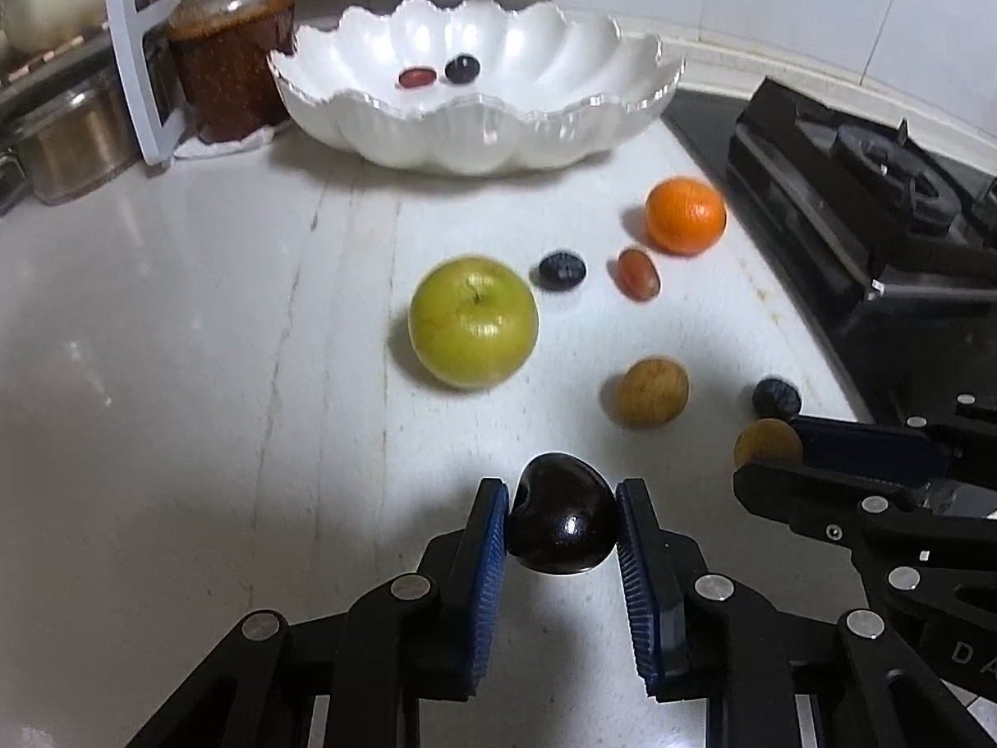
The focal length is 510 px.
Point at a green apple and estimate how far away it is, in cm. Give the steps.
Position in the image: (473, 319)
Edges: (426, 368), (518, 275)
Size in the image = √((518 - 426)² + (368 - 275)²) = 131 px
True size ≈ 4.6 cm
Distance from the camera = focal length · true size / size in the image = 510 · 4.6 / 131 = 17.9 cm
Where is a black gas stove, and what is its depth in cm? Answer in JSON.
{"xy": [893, 245], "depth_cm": 24.4}
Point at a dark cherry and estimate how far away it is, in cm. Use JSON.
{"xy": [564, 523], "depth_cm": 10.7}
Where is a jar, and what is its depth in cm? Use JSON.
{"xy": [236, 8], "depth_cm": 22.5}
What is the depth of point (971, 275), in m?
0.27
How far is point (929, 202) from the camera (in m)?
0.28
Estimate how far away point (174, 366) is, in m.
0.18
